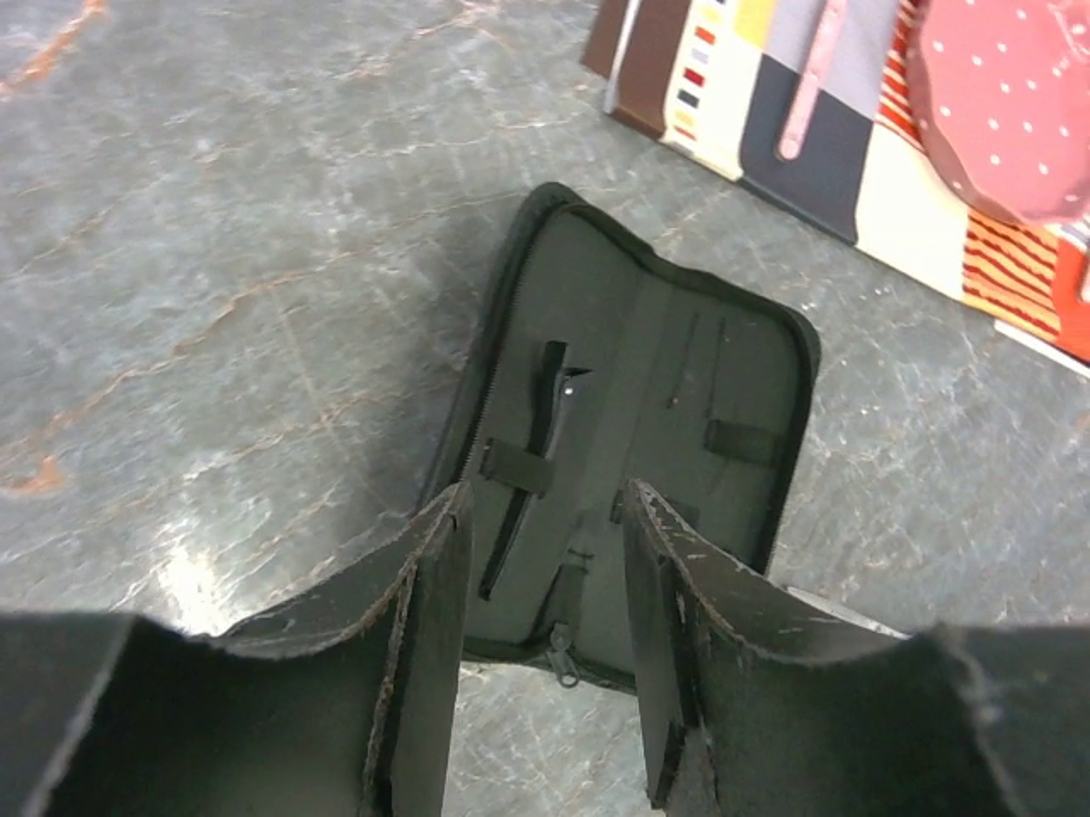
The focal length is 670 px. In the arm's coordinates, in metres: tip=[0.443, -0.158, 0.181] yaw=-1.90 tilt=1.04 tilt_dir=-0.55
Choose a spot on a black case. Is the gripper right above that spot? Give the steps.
Black case: pixel (622, 365)
Spot straight below the gripper: (424, 492)
Gap right in the picture ~ 0.099 m
Gap up in the picture ~ 0.065 m
Picture right, in the arm's axes = (cos(yaw), sin(yaw)) = (cos(-1.90), sin(-1.90)) = (-0.323, -0.946)
Picture up, in the arm's axes = (-sin(yaw), cos(yaw)) = (0.946, -0.323)
Move = gap right * picture right + gap up * picture up = 0.099 * (-0.323, -0.946) + 0.065 * (0.946, -0.323) = (0.030, -0.115) m
Goal = tip + move = (0.443, -0.158) + (0.030, -0.115) = (0.473, -0.273) m
Distance to move = sqrt(0.030**2 + (-0.115)**2) = 0.119 m
Lined up (within 0.02 m)? 0.119 >= 0.02, so no
